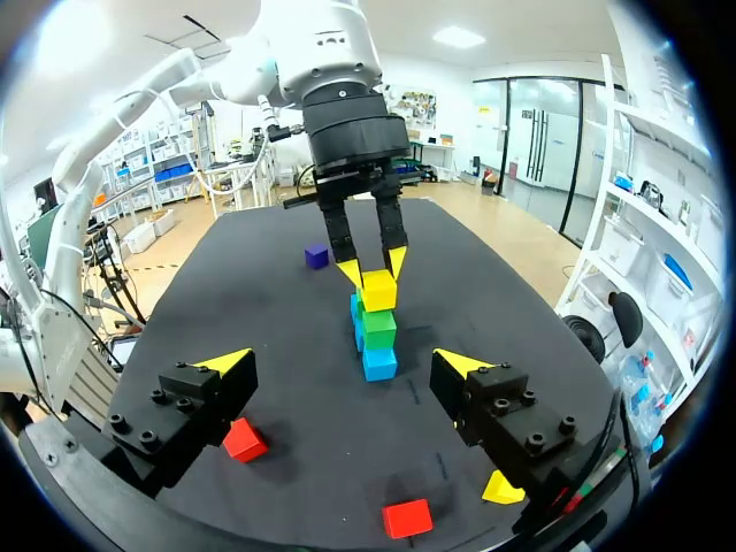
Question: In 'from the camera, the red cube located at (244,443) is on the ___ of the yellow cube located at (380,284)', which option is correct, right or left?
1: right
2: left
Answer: 2

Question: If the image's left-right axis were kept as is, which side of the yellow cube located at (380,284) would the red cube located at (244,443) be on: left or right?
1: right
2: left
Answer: 2

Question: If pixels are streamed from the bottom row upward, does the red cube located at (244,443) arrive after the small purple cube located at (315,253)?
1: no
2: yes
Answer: 1

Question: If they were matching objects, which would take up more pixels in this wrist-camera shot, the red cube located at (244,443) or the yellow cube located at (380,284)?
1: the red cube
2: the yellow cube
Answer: 1

